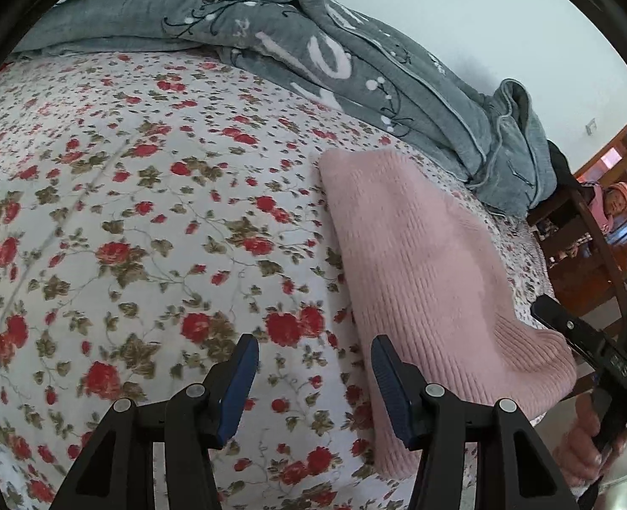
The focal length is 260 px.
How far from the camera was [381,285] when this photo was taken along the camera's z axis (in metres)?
0.17

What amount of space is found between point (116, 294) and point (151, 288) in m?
0.02

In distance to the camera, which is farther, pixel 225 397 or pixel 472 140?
pixel 472 140

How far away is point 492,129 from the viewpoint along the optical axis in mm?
490

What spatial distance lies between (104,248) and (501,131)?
0.77m

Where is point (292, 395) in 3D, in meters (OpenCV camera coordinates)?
(-0.012, 0.081, 0.134)

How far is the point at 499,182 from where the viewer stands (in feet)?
1.72

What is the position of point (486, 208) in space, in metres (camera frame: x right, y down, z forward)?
(0.473, -0.136, 0.597)

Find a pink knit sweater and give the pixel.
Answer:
(425,259)

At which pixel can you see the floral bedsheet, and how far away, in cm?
(150,234), 14.5 cm

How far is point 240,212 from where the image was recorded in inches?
7.53

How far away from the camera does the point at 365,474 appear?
0.13m

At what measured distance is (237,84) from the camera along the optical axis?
31.9 cm

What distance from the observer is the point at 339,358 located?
0.528 feet

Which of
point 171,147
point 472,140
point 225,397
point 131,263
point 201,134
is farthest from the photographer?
point 472,140

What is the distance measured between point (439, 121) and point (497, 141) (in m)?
0.20

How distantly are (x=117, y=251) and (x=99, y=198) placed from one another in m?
0.05

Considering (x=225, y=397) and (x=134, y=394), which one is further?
(x=134, y=394)

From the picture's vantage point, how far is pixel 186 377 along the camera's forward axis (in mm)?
113
